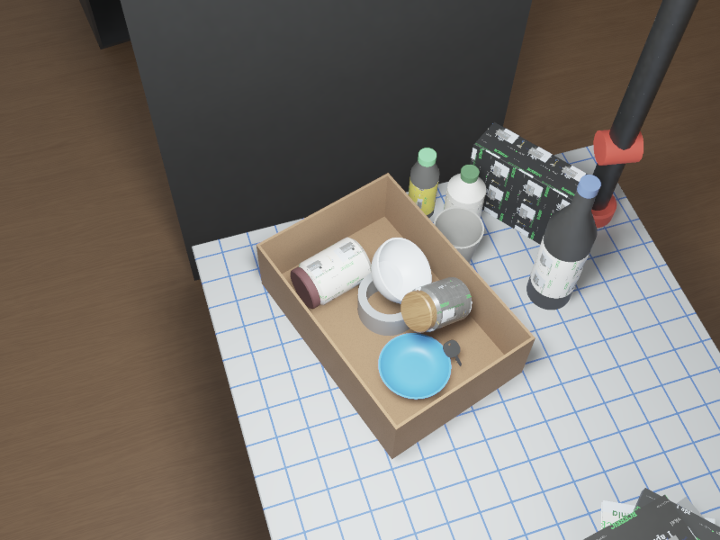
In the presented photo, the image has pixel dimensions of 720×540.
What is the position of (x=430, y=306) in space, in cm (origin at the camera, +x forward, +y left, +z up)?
(134.2, -10.6, -5.5)

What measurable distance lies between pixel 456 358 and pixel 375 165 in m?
0.81

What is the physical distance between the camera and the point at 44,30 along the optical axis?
2758mm

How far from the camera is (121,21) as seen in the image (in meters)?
2.77

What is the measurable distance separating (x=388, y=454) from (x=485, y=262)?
1.292 feet

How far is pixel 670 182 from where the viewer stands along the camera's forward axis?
2487mm

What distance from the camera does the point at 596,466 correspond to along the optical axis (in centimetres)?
136.4

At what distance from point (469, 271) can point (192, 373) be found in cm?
96.4

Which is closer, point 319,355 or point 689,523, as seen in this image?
point 689,523

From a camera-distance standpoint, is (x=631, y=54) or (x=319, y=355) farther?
(x=631, y=54)

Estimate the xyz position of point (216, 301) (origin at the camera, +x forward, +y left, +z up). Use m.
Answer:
(1.506, 0.242, -0.052)

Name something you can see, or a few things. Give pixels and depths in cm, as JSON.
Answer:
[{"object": "bowl", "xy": [414, 365], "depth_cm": 144.1}, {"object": "key", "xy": [452, 350], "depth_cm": 142.7}]

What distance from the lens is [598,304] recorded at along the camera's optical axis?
1.52 metres

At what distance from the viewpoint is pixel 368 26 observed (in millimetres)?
1747

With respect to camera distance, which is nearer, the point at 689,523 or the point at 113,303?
the point at 689,523

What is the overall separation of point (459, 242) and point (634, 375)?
0.37m

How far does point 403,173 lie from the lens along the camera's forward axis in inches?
86.18

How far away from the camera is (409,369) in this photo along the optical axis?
143.8cm
